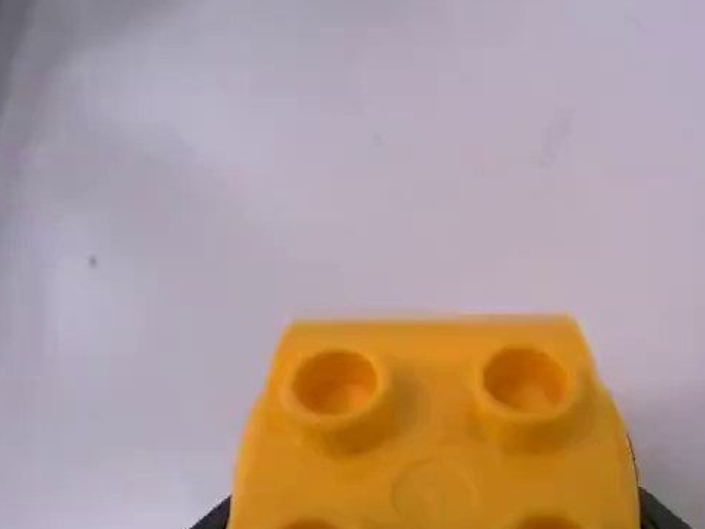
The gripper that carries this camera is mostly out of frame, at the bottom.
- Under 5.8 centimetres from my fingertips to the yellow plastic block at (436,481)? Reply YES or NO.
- YES.
